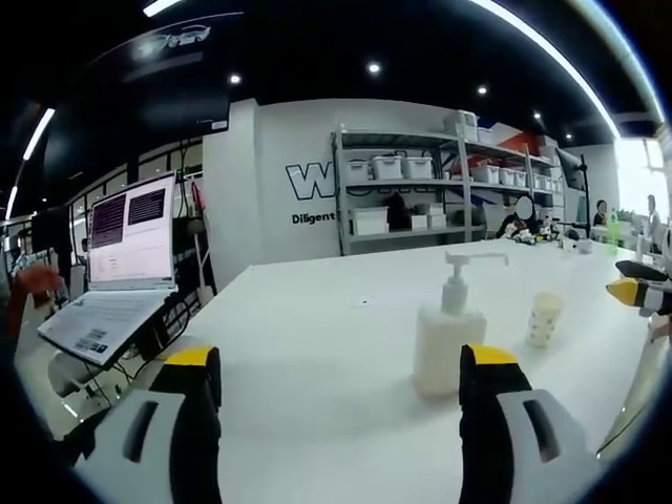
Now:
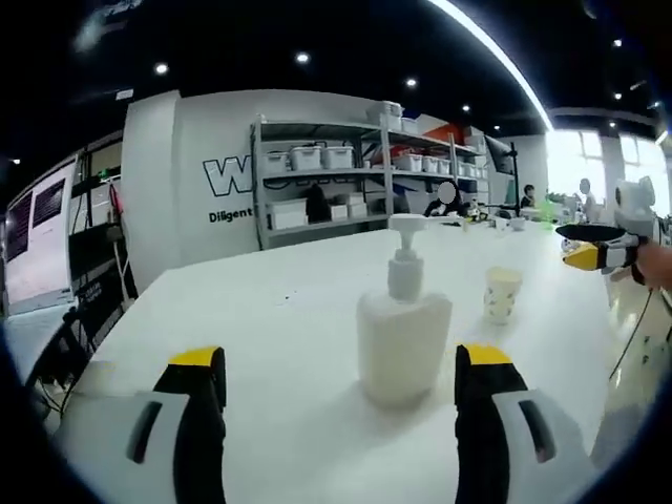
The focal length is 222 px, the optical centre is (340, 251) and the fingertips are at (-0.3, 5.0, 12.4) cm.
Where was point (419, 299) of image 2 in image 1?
[462, 315]
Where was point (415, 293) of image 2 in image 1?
[460, 310]
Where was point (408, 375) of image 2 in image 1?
[448, 373]
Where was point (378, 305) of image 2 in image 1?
[431, 315]
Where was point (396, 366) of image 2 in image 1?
[439, 364]
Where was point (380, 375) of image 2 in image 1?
[426, 371]
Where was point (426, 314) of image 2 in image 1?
[467, 328]
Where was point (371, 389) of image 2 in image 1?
[419, 382]
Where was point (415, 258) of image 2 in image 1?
[462, 284]
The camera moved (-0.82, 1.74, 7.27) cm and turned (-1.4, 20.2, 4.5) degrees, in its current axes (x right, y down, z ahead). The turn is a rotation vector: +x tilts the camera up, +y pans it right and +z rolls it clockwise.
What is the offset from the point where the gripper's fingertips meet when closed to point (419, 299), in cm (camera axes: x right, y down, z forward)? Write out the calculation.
Match in image 1: (462, 315)
Lens distortion: too large to triangulate
Depth ≈ 17.7 cm
Right of the camera ≈ 6.6 cm
Down from the camera ≈ 4.1 cm
From the fingertips = (right, down, depth) - fingertips = (6.6, 4.1, 17.7) - (-0.3, 5.0, 12.4) = (6.9, -0.9, 5.3) cm
Between the fingers? no
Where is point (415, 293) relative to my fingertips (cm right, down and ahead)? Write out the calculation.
Match in image 1: (460, 310)
Lens distortion: too large to triangulate
Depth ≈ 17.7 cm
Right of the camera ≈ 6.2 cm
Down from the camera ≈ 3.5 cm
From the fingertips = (right, down, depth) - fingertips = (6.2, 3.5, 17.7) - (-0.3, 5.0, 12.4) = (6.5, -1.5, 5.3) cm
Between the fingers? no
